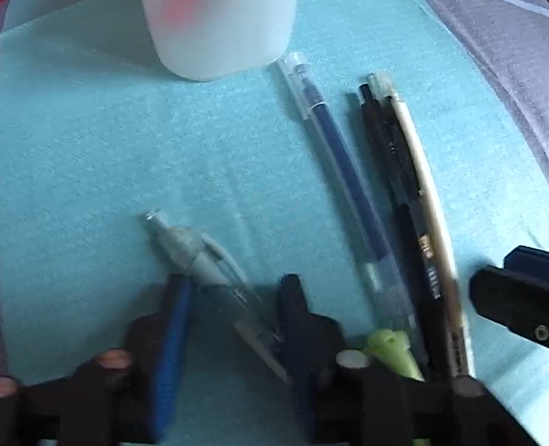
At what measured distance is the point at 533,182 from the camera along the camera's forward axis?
0.155 m

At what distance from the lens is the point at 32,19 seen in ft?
0.539

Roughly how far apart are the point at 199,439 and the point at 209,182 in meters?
0.092

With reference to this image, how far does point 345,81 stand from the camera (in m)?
0.163

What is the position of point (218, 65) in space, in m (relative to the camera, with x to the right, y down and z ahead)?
(-0.023, -0.067, 0.151)

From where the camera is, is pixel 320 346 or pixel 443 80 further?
pixel 443 80

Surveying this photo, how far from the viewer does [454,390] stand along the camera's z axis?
0.073m

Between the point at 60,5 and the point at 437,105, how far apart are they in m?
0.213

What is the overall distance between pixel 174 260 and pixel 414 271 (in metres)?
0.086

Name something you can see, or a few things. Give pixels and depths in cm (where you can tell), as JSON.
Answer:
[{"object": "black pen", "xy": [405, 208], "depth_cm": 13.9}, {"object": "clear grey-tipped pen", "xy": [212, 277]}, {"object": "blue pen", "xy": [337, 158], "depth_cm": 14.6}, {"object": "green pen", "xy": [393, 352], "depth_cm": 11.6}, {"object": "white pen", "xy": [430, 189], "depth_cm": 14.0}]

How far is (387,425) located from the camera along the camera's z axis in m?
0.064

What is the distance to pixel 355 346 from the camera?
0.124 meters

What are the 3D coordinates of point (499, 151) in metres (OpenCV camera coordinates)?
(0.109, -0.031, 0.159)

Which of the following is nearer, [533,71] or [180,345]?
[180,345]

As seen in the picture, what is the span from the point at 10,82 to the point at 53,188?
0.240 ft

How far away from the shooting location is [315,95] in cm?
15.1

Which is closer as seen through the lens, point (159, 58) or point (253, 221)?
point (253, 221)

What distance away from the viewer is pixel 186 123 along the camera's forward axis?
14.9 cm
